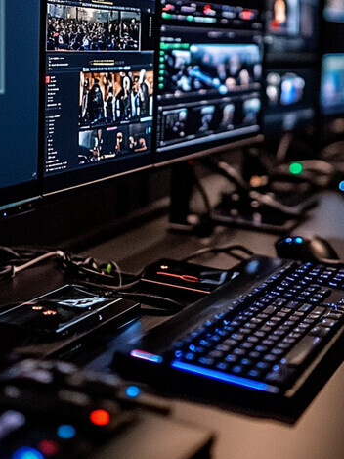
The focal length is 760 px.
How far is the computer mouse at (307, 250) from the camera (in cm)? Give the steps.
Edge pixels: (275, 250), (336, 251)
Physical span ≈ 10.4 cm
Span in pixels = sqrt((336 - 275)^2 + (251 - 250)^2) = 61 px
Distance from the camera = focal length * physical span / span in pixels = 760 * 10.4 / 61 = 129.6 cm
